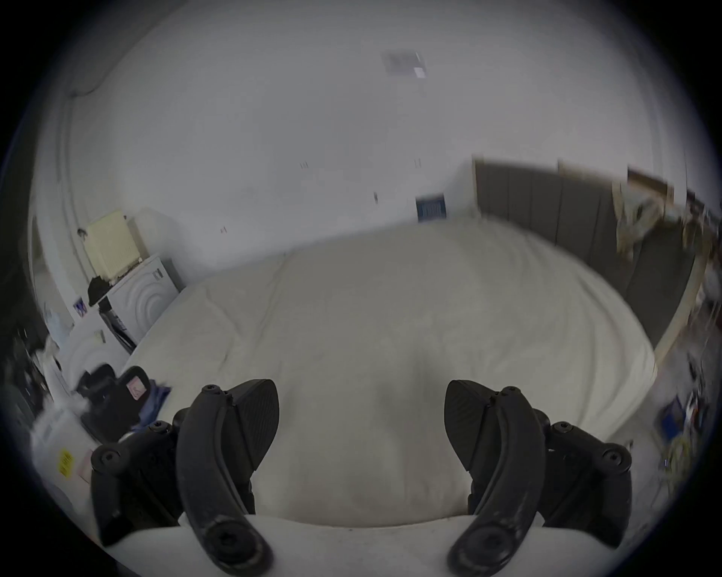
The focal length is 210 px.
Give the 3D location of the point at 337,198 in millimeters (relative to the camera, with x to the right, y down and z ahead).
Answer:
(-129, -506, 1124)

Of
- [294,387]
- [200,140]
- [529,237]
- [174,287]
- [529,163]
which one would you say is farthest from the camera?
[174,287]

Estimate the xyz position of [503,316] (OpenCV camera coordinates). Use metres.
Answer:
(0.309, 0.061, 0.396)

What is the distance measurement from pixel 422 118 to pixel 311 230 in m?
0.906

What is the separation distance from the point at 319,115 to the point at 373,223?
0.690 m

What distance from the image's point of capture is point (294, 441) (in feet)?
1.006

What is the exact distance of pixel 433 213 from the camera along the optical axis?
118.3cm

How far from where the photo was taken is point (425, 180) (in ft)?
3.534

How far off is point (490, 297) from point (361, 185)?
0.923m

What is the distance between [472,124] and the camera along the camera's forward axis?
0.869 metres

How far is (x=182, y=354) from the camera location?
1.865 feet

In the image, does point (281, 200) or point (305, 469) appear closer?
point (305, 469)

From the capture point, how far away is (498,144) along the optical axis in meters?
0.922

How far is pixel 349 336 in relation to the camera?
485 mm

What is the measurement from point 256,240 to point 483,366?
4.382 ft

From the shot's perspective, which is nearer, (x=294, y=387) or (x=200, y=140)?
(x=294, y=387)

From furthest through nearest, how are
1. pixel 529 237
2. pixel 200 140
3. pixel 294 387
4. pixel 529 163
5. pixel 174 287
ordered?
pixel 174 287 → pixel 529 163 → pixel 200 140 → pixel 529 237 → pixel 294 387

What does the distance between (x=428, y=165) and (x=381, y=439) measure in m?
1.236

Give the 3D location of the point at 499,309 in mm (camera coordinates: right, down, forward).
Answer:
(312, 46, 414)

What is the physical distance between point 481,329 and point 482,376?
0.109m

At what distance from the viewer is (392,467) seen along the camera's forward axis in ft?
0.812

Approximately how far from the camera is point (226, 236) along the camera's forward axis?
1.197 meters

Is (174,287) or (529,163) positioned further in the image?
(174,287)
